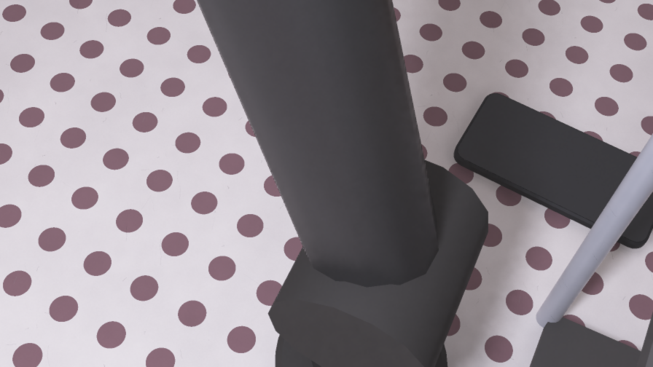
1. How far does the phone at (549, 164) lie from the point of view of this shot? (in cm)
63 cm
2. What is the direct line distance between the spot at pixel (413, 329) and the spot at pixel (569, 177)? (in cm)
30 cm
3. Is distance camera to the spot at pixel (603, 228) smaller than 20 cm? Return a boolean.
false
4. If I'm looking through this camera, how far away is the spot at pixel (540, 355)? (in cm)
55 cm
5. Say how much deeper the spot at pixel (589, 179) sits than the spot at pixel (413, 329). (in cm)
25 cm
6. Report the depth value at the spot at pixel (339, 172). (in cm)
31 cm
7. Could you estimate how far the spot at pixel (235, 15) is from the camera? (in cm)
25 cm
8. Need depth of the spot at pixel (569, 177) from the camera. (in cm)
62 cm
